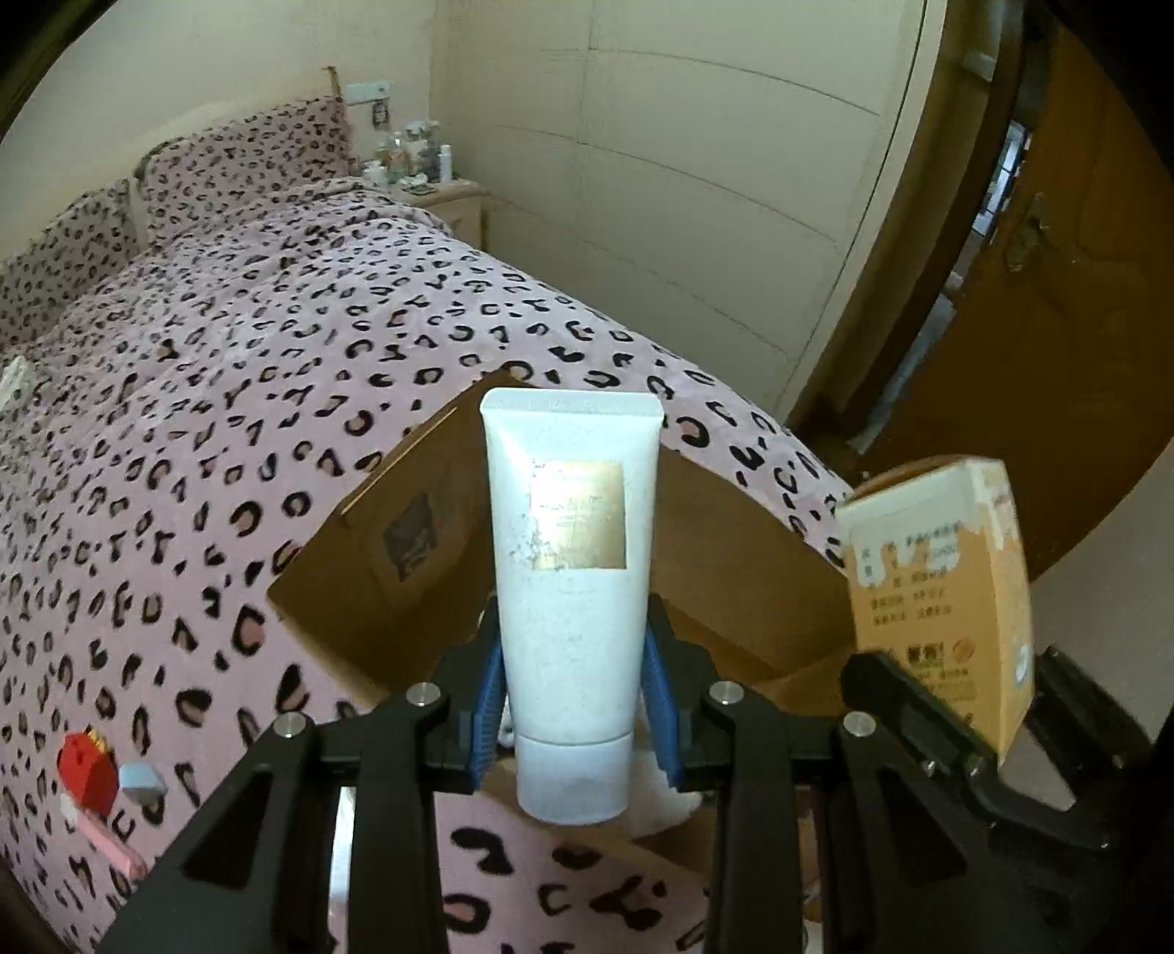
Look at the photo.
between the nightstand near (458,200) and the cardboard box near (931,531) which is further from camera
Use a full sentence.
For the nightstand near (458,200) versus the cardboard box near (931,531), the deeper object is the nightstand.

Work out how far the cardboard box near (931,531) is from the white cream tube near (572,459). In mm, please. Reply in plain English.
Straight-line distance, the cardboard box near (931,531) to the white cream tube near (572,459): 89mm.

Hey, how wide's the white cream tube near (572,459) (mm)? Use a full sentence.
Edge to edge, the white cream tube near (572,459) spans 33mm.

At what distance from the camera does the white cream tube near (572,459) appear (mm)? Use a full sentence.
Relative to the camera, the white cream tube near (572,459) sits at a depth of 101mm.

